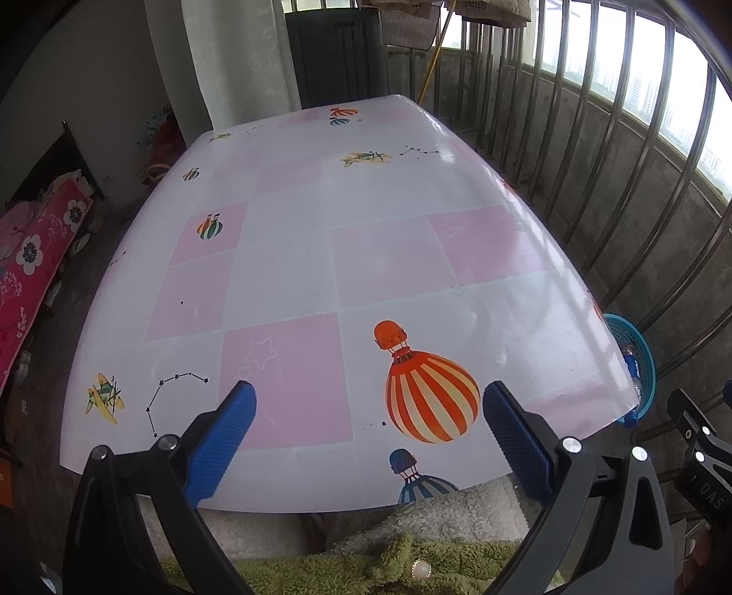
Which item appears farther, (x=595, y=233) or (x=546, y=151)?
(x=546, y=151)

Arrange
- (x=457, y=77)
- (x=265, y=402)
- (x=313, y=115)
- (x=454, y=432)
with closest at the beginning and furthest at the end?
(x=454, y=432) < (x=265, y=402) < (x=313, y=115) < (x=457, y=77)

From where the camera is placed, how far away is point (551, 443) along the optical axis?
63 millimetres

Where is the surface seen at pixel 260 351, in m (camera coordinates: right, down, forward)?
(-0.079, 0.032, 0.199)

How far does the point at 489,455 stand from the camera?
0.474 feet

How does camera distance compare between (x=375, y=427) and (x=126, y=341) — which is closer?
(x=375, y=427)

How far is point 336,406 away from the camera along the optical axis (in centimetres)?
17.3

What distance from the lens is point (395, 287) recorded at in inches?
8.79

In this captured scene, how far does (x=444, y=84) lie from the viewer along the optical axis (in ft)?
4.019

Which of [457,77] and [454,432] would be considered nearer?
[454,432]

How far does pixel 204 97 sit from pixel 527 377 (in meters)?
0.980

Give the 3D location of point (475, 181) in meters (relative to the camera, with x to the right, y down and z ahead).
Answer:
(0.135, -0.157, 0.306)

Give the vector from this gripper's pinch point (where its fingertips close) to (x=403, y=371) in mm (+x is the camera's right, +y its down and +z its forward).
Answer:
(25, 7, 52)

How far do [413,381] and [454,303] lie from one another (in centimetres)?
7.0

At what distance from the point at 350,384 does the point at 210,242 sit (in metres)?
0.232

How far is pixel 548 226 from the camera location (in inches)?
36.89

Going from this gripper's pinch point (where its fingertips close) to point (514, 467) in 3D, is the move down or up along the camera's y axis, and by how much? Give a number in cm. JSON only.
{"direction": "down", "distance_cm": 1.9}

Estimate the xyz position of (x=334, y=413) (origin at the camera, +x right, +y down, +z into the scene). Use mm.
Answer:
(-20, 67, 170)

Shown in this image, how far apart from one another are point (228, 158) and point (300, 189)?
0.782 ft

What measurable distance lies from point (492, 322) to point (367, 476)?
0.452 ft

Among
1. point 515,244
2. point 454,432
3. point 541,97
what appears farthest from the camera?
point 541,97

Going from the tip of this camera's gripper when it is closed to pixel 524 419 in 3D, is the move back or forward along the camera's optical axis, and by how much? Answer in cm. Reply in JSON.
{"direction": "back", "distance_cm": 5.4}

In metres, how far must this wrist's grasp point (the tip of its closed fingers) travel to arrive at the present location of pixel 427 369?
0.066

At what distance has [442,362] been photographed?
0.183 metres

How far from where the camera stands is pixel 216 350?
7.94 inches

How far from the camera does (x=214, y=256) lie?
266mm

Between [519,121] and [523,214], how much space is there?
3.623 ft
